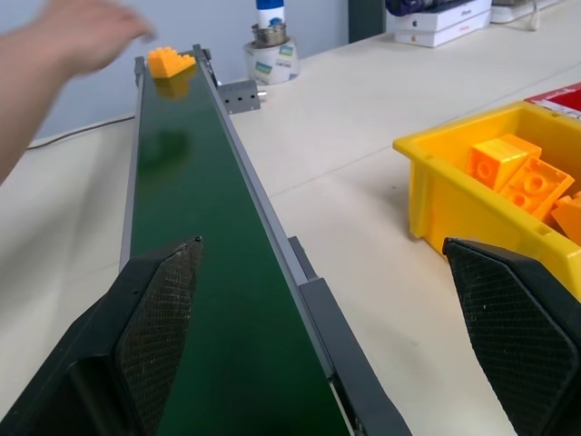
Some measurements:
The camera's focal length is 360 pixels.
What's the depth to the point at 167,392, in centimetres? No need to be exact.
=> 8 centimeters
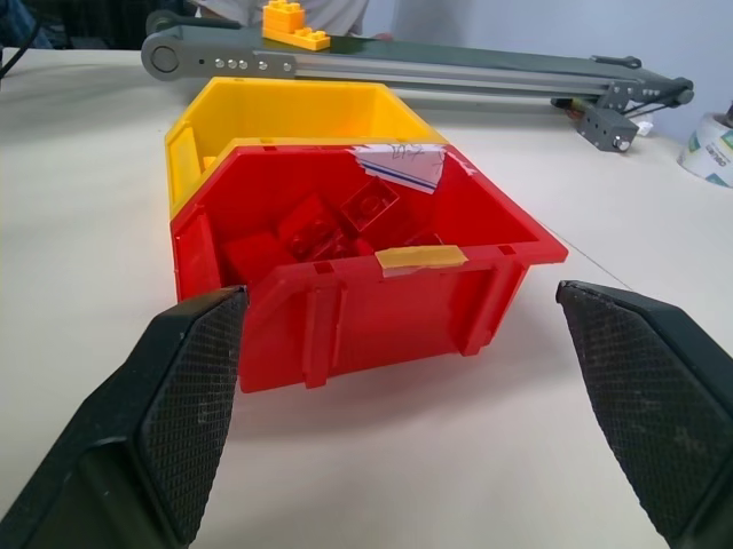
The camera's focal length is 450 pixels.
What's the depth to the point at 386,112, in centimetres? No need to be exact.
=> 37 centimeters
